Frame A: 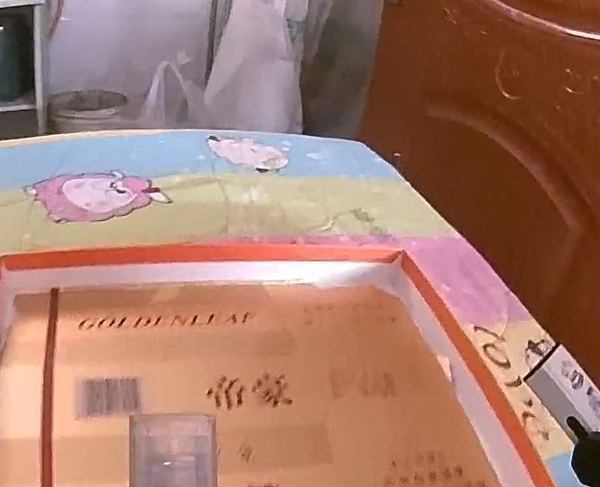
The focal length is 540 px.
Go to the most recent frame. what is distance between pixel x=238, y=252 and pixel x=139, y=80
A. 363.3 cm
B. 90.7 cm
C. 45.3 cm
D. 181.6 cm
D

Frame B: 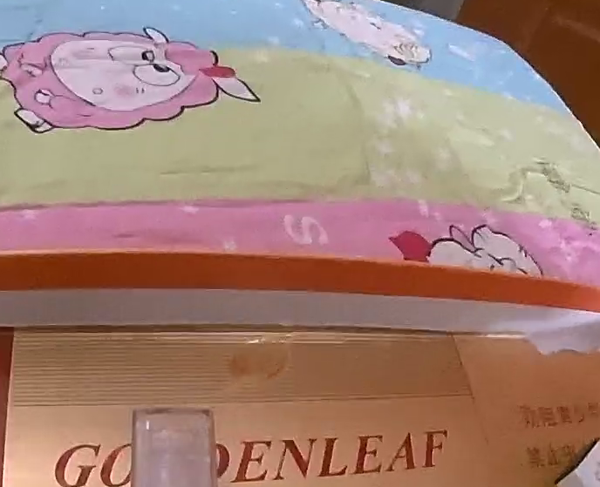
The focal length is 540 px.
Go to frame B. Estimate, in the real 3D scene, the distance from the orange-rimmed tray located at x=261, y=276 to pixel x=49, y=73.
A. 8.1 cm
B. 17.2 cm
B

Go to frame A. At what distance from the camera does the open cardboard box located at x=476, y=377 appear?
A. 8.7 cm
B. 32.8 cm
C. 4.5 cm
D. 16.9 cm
B

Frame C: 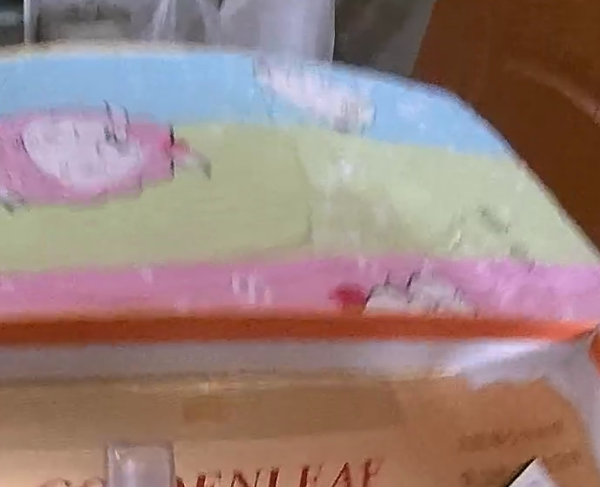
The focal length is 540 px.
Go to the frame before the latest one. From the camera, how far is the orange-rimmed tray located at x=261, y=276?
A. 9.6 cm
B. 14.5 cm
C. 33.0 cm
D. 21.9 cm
B

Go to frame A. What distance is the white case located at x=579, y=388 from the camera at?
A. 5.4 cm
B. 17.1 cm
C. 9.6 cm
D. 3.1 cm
B

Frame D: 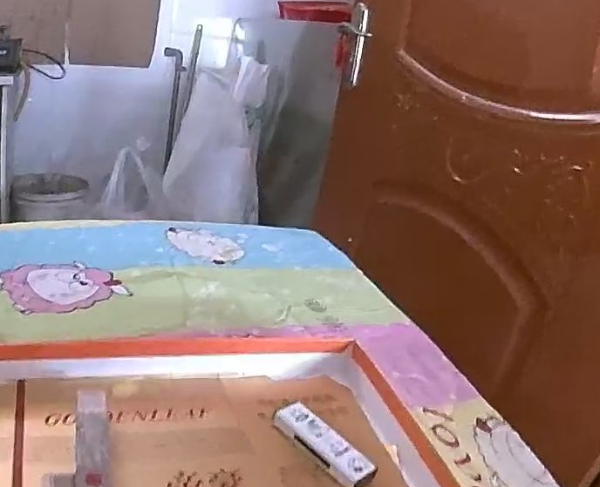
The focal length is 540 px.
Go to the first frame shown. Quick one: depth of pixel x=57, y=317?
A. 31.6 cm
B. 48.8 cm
A

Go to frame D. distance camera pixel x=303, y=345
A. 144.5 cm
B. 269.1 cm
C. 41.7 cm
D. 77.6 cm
C

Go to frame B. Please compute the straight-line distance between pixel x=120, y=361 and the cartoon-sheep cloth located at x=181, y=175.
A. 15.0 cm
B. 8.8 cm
B

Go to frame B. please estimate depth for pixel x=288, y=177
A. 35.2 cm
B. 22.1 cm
B

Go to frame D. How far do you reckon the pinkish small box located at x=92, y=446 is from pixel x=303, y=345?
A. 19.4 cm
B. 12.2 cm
A

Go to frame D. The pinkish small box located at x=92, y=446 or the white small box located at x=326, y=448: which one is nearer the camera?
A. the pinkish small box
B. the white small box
A

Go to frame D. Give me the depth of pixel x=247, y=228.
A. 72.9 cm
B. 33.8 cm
A

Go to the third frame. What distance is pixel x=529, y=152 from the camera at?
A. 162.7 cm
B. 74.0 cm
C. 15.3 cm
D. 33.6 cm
B

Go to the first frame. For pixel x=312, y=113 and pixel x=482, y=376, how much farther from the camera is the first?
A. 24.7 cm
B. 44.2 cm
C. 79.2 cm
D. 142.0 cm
D

